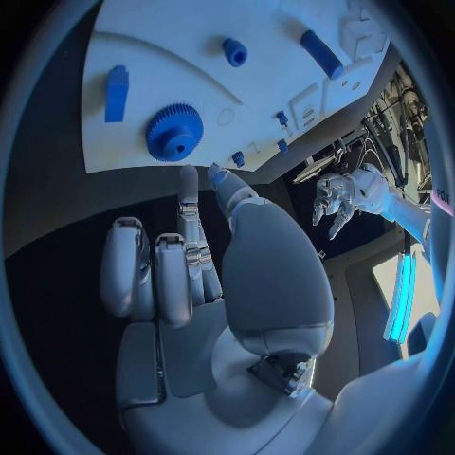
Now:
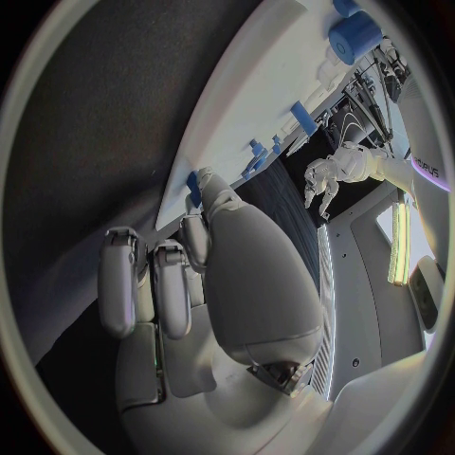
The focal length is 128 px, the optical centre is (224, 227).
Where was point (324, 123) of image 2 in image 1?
[337, 159]
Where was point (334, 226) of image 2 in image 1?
[328, 266]
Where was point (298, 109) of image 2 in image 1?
[312, 39]
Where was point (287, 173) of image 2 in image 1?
[290, 202]
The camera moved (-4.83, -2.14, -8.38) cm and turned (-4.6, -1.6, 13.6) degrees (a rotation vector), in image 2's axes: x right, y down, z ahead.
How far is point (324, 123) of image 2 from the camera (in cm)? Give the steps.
Same point in image 1: (337, 159)
Lens distortion: too large to triangulate
Depth by eye ≈ 105.0 cm
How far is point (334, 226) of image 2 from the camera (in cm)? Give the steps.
Same point in image 1: (328, 266)
Lens distortion: too large to triangulate
Depth by eye ≈ 207.0 cm
